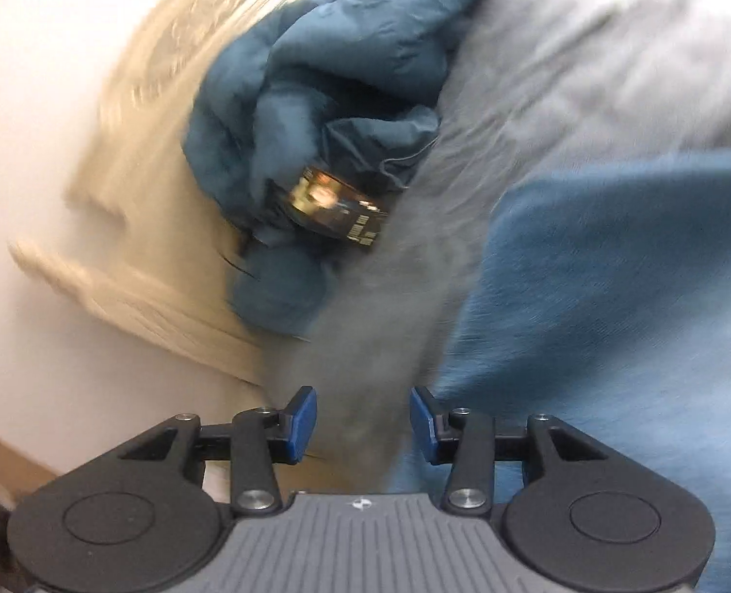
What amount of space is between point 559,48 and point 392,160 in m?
0.295

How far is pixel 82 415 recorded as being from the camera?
75.2cm

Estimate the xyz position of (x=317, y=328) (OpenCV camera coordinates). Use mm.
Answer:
(-70, 47, 529)

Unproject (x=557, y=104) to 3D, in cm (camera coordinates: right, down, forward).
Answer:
(18.2, -18.4, 27.3)

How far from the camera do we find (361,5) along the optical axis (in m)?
0.503

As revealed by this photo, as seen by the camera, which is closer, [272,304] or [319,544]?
[319,544]

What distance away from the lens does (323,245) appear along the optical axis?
2.038ft

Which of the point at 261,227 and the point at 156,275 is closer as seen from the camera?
the point at 261,227

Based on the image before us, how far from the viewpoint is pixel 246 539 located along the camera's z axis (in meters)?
0.047

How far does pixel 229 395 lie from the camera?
36.26 inches

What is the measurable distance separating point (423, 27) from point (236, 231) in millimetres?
604

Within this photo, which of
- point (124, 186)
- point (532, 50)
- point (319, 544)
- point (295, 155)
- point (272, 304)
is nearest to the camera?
point (319, 544)

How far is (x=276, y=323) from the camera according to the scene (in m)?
0.647

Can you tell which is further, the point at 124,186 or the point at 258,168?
the point at 124,186

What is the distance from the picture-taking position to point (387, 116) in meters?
0.567

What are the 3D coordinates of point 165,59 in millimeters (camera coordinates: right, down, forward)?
(-602, -727, 793)

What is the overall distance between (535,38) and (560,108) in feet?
0.660

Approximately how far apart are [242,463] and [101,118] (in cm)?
108.8

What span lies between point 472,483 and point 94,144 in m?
1.089

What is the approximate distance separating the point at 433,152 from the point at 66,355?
3.336 feet

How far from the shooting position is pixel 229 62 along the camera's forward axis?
2.235 feet

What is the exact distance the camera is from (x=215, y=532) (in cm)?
4.6

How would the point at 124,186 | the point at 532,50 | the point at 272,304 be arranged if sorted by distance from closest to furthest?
the point at 532,50 → the point at 272,304 → the point at 124,186
